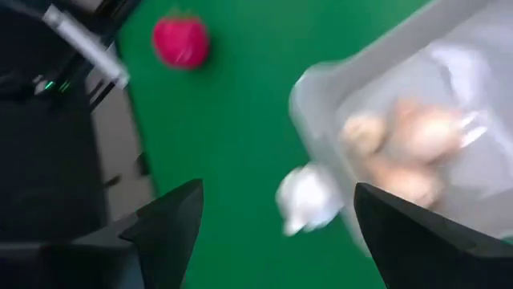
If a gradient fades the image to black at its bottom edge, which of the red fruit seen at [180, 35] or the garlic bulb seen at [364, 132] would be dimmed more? the garlic bulb
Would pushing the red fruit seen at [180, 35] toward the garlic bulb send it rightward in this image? yes
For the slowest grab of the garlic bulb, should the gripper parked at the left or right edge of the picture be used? left
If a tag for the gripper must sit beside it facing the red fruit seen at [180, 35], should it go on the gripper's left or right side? left
